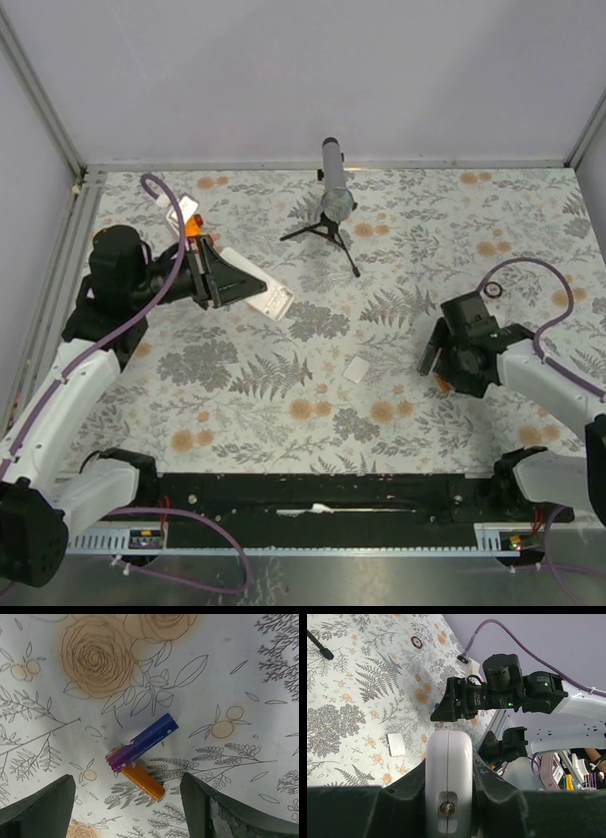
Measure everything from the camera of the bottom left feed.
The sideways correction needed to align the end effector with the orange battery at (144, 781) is 1.0 centimetres to the right.
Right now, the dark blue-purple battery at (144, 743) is 3.1 centimetres from the gripper tips.
